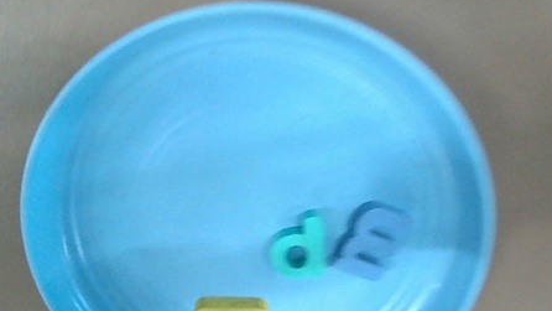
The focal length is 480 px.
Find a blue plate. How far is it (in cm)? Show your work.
Pixel: (234, 119)
Opposite edges: (25, 173), (494, 216)
Apparent size = √((494 - 25)² + (216 - 173)²) = 471 px
Actual size ≈ 19.1 cm
Depth = focal length × actual size / apparent size = 480 × 19.1 / 471 = 19.5 cm
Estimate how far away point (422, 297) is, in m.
0.22
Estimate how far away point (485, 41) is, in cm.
19.2
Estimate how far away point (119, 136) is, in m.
0.20
